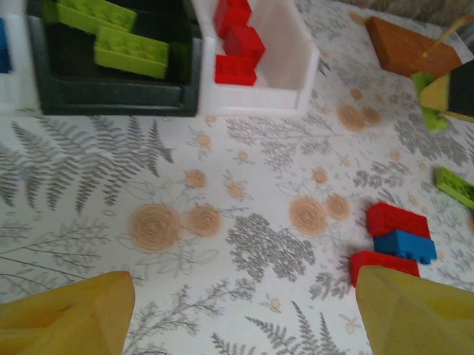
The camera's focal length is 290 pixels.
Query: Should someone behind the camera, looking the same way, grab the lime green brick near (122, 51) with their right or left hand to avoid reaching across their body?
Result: left
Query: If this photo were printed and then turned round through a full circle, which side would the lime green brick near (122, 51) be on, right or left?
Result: left
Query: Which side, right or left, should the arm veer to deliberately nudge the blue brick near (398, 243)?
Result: right
